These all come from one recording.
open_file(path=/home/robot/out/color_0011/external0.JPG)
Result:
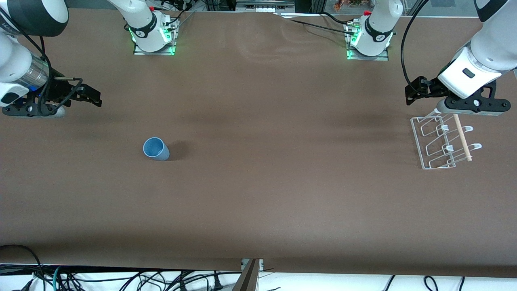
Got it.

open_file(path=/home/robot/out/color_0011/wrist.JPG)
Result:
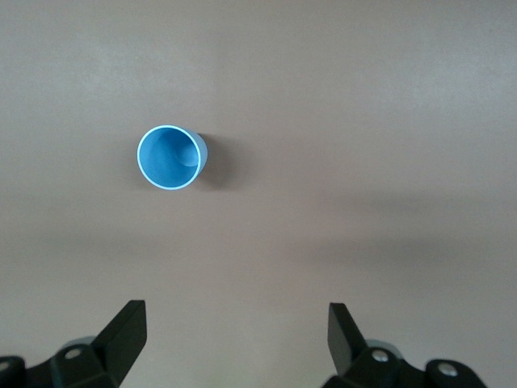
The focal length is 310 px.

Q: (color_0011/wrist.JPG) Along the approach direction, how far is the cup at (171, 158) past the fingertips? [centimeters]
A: About 32.1cm
